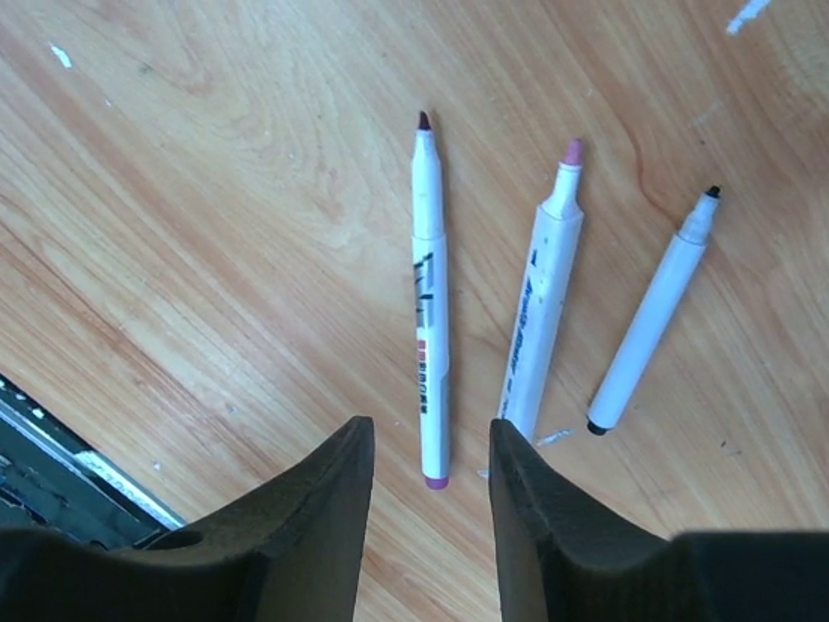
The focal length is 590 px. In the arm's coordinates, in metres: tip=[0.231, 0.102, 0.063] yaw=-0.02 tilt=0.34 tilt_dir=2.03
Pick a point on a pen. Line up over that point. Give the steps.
Pen: at (427, 173)
Spot straight below the gripper: (460, 334)
Gap right in the image ≈ -0.009 m
Gap up in the image ≈ 0.053 m
Image right, in the arm's axes = (cos(yaw), sin(yaw)) = (cos(-0.02), sin(-0.02)) = (1.000, -0.020)
Image up, in the arm's axes = (-sin(yaw), cos(yaw)) = (0.020, 1.000)
Move = gap right × image right + gap up × image up = -0.009 × (1.000, -0.020) + 0.053 × (0.020, 1.000) = (-0.008, 0.053) m
Goal = tip + move = (0.231, 0.102) + (-0.008, 0.053) = (0.223, 0.155) m
Length of the move = √((-0.008)² + 0.053²) = 0.054 m
Lined up before moving (within 0.02 m)? 0.054 ≥ 0.02, so no
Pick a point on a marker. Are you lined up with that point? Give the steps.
Marker: at (681, 259)
Spot straight below the gripper: (460, 334)
Gap right in the image ≈ 0.061 m
Gap up in the image ≈ 0.034 m
Image right, in the arm's axes = (cos(yaw), sin(yaw)) = (cos(-0.02), sin(-0.02)) = (1.000, -0.020)
Image up, in the arm's axes = (-sin(yaw), cos(yaw)) = (0.020, 1.000)
Move = gap right × image right + gap up × image up = 0.061 × (1.000, -0.020) + 0.034 × (0.020, 1.000) = (0.062, 0.033) m
Goal = tip + move = (0.231, 0.102) + (0.062, 0.033) = (0.293, 0.135) m
Length of the move = √(0.062² + 0.033²) = 0.070 m
Lined up (within 0.02 m)? 0.070 ≥ 0.02, so no
